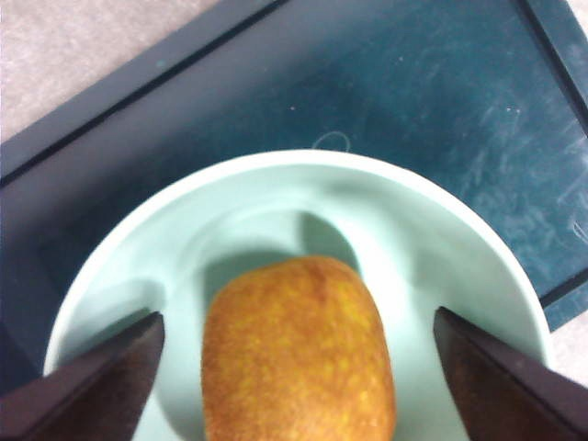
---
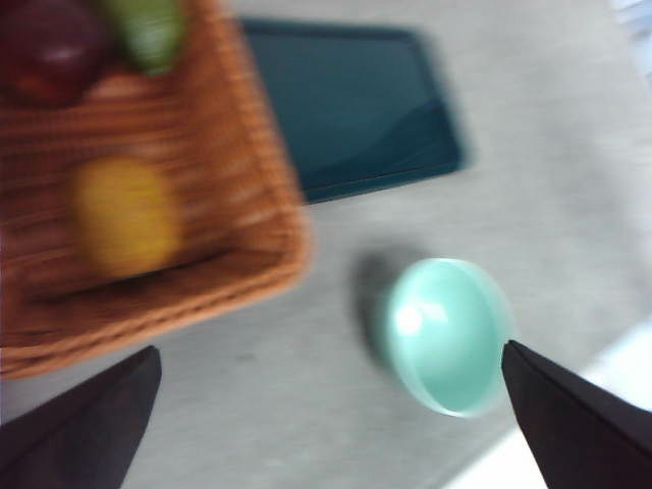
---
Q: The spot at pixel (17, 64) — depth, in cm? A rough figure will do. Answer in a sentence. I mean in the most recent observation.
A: The distance from the camera to the spot at pixel (17, 64) comes out to 25 centimeters.
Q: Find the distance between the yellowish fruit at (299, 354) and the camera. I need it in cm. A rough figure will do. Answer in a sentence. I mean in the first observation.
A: The yellowish fruit at (299, 354) lies at roughly 11 centimeters from the camera.
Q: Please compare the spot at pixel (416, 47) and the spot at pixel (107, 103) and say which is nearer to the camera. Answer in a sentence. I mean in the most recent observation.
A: Of the spot at pixel (416, 47) and the spot at pixel (107, 103), the camera is closer to the spot at pixel (107, 103).
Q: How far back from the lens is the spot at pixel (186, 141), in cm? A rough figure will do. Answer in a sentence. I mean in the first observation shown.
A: The distance from the camera to the spot at pixel (186, 141) comes out to 16 centimeters.
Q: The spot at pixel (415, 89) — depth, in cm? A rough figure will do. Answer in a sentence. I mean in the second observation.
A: The spot at pixel (415, 89) sits 48 centimeters from the camera.
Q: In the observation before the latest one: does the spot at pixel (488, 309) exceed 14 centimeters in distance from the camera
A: No.
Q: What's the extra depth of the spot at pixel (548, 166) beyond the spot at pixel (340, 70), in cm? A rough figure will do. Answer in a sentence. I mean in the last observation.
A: Along the optical axis, the spot at pixel (548, 166) is offset behind the spot at pixel (340, 70) by 15 centimeters.
